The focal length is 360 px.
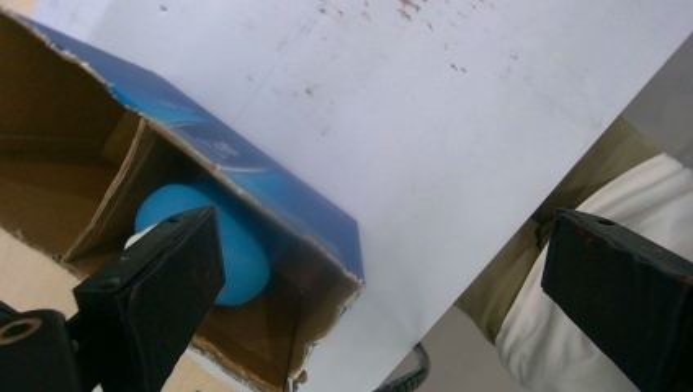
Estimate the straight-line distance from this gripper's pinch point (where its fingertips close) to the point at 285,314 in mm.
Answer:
225

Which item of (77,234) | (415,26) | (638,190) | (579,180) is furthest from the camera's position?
(579,180)

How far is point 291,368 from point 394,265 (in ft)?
0.560

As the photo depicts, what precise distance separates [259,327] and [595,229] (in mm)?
244

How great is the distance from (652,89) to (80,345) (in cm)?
137.3

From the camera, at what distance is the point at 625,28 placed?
0.339m

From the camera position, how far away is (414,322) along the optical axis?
1.251 ft

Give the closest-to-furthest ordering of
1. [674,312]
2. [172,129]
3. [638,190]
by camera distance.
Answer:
[674,312]
[172,129]
[638,190]

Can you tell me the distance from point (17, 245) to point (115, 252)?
9.95 inches

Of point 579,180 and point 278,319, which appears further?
point 579,180

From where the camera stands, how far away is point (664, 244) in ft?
1.259

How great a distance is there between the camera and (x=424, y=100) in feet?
1.133

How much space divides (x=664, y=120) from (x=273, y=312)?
1.276 meters

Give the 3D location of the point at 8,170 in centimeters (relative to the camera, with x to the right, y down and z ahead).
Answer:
(-22.0, -1.8, 22.9)

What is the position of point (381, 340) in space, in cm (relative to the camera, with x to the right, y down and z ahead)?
(3.7, 15.5, 38.3)

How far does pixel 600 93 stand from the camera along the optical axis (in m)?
0.349

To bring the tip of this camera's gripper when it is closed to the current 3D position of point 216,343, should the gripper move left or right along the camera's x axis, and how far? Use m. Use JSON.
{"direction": "left", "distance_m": 0.090}

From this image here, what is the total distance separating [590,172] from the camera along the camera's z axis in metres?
0.466

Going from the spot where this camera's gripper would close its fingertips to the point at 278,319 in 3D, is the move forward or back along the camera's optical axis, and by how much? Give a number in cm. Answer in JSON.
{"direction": "forward", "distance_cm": 18.1}

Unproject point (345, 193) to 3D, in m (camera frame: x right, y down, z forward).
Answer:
(-0.001, -0.004, 0.358)

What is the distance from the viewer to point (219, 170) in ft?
0.620

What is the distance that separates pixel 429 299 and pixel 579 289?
309 mm

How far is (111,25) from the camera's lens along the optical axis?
1.084 feet

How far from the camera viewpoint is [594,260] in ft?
0.256

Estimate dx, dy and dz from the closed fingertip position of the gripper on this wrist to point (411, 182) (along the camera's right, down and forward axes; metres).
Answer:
(0.055, -0.023, 0.244)

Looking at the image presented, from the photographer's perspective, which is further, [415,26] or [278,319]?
[415,26]

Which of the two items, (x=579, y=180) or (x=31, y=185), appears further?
(x=579, y=180)
